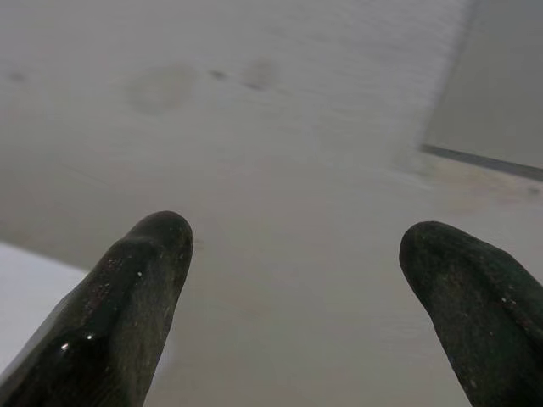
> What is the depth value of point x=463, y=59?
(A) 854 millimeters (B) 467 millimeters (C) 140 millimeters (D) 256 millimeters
(D)
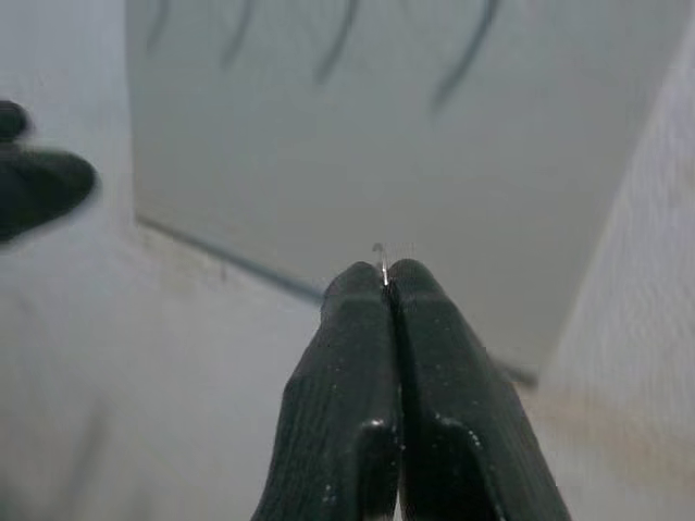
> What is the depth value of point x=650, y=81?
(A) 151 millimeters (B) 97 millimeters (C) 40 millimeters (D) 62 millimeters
(A)
